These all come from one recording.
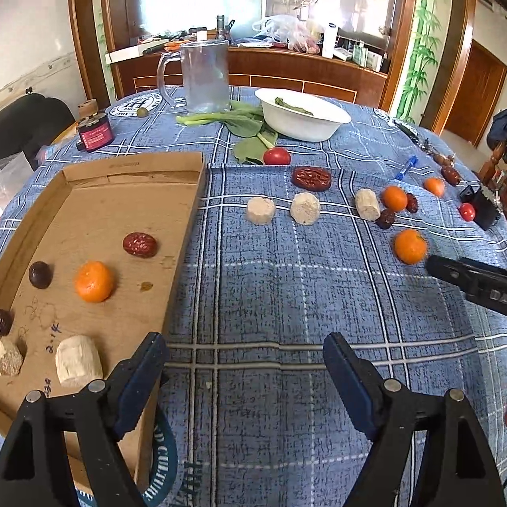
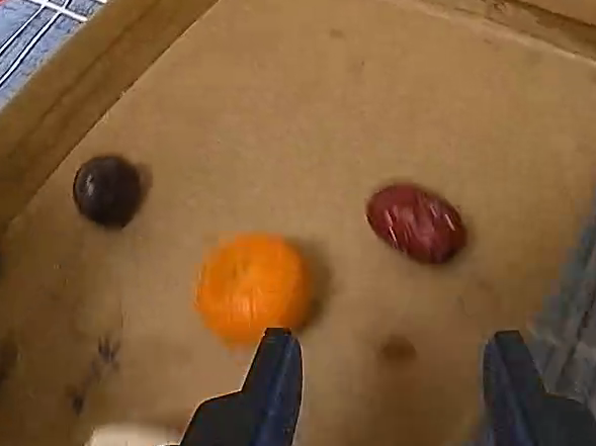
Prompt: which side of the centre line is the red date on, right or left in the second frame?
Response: right

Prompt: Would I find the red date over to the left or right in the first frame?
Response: left

